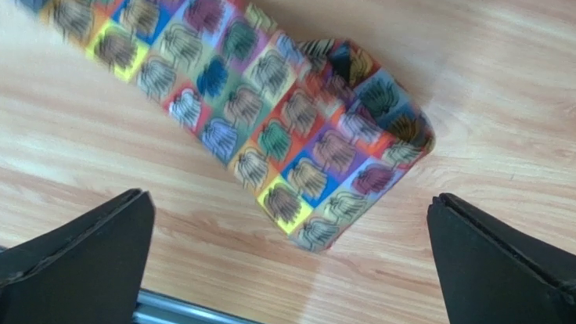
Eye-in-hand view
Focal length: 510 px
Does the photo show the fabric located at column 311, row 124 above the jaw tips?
yes
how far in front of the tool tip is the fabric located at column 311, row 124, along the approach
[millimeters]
75 millimeters
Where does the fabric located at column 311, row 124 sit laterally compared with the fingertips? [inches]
right 0.4 inches
